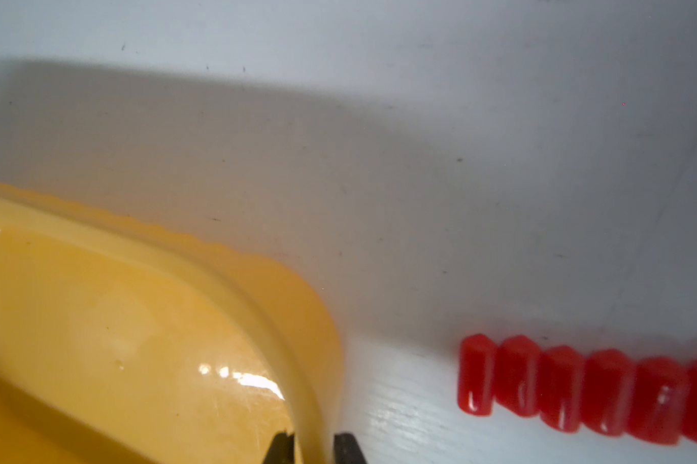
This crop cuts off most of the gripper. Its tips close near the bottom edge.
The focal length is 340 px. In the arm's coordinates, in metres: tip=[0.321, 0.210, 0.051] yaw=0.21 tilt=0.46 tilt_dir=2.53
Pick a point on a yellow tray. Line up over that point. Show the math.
Yellow tray: at (67, 366)
Going straight down, the gripper lands at: (341, 379)
Error right in the image ≈ -0.151 m
Error up in the image ≈ -0.017 m, ignoring height (the point only appears above the landing spot because of the viewpoint)
Image right, in the arm's axes = (cos(yaw), sin(yaw)) = (cos(0.21), sin(0.21)) = (0.978, 0.208)
Image up, in the arm's axes = (-sin(yaw), cos(yaw)) = (-0.208, 0.978)
Move = error right × image right + error up × image up = -0.151 × (0.978, 0.208) + (-0.017) × (-0.208, 0.978) = (-0.144, -0.048) m
Goal = tip + move = (0.321, 0.210) + (-0.144, -0.048) = (0.177, 0.162) m
Distance to move = √((-0.144)² + (-0.048)²) = 0.152 m
Lined up to begin with (within 0.02 m)? 0.152 ≥ 0.02, so no
